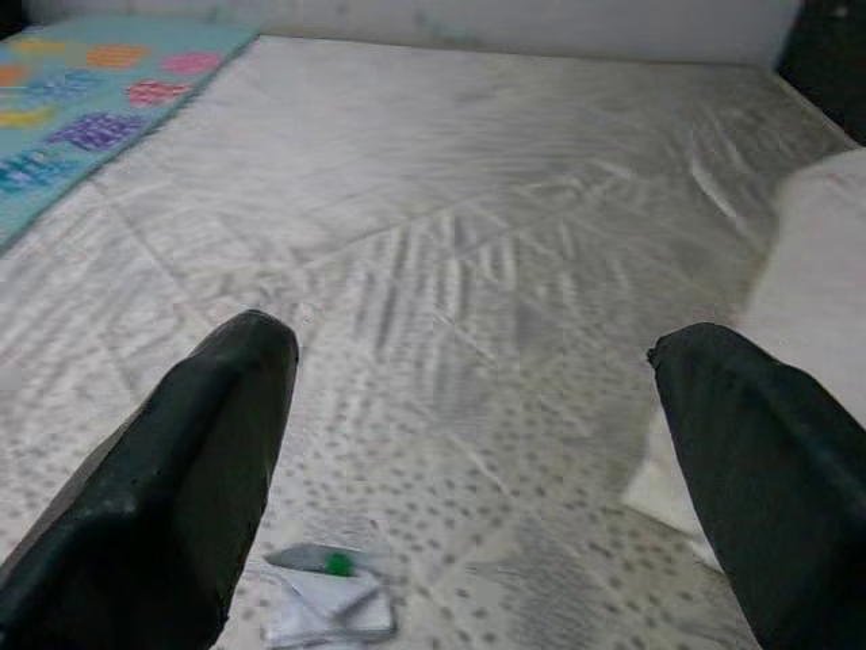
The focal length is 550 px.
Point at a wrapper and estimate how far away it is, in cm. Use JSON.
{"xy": [329, 599], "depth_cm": 37.9}
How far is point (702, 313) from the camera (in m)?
0.636
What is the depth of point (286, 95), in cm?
105.1
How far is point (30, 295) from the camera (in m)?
0.619
